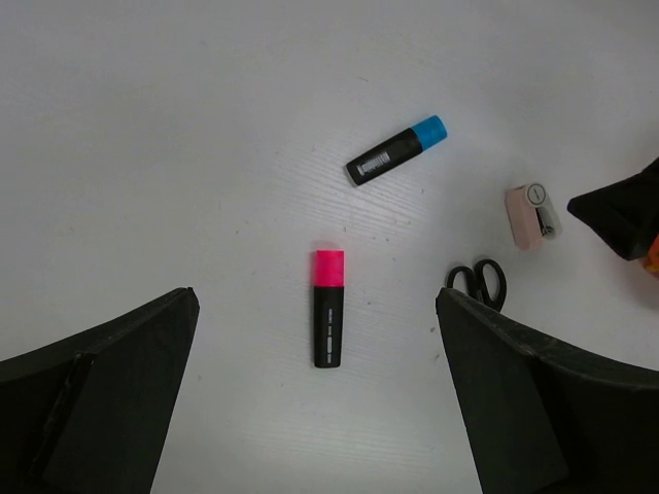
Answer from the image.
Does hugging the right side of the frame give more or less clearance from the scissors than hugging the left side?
less

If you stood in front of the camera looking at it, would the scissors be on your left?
yes

